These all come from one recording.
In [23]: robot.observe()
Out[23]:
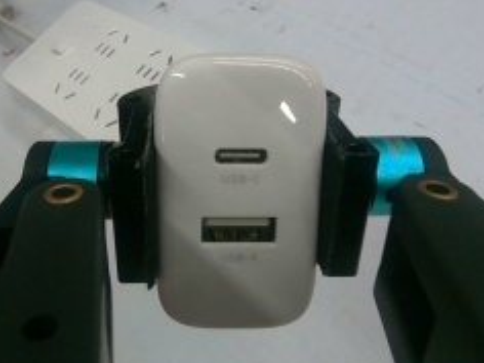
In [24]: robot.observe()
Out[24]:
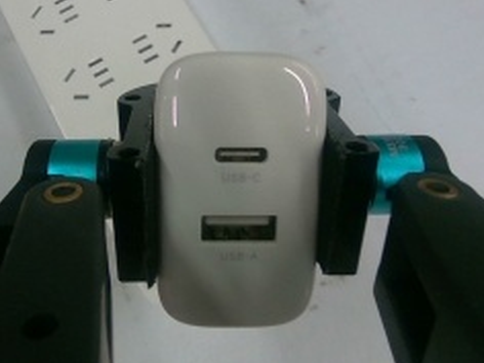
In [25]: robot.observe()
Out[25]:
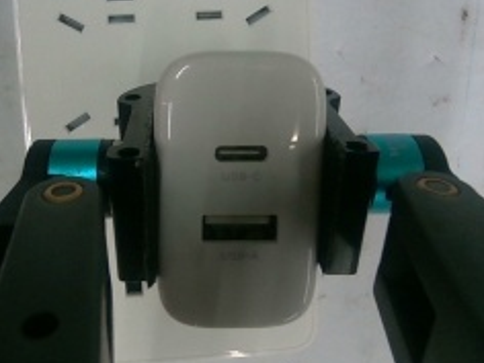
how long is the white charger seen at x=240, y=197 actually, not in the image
0.060 meters.
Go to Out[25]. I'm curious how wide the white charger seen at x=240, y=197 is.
0.033 meters.
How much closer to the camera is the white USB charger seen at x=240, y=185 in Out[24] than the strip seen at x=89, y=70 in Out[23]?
0.200 meters.
